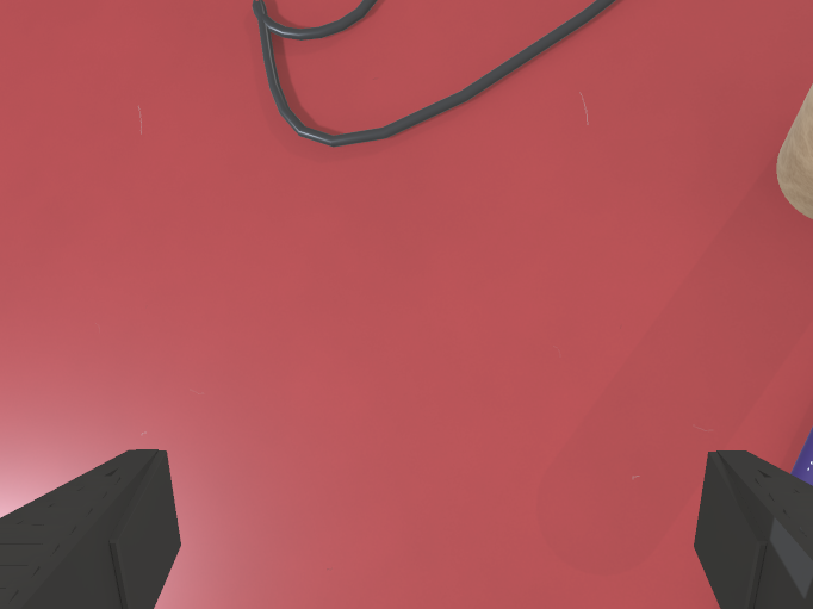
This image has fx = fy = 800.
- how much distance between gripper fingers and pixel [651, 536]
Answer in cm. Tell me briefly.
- Straight-line range from the fingertips to pixel [651, 536]: 14.6 cm.
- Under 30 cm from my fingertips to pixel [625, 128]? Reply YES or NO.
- YES
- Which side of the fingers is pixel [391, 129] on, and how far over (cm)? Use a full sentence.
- The lateral offset of pixel [391, 129] from the gripper fingertips is 1.6 cm to the left.
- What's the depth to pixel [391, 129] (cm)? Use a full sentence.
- Judging by eye, pixel [391, 129] is 28.5 cm from the camera.
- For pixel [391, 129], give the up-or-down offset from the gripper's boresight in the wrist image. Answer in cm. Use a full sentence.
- Aligning the fingers with pixel [391, 129], as seen in the wrist camera, takes a vertical move of 1.8 cm up.
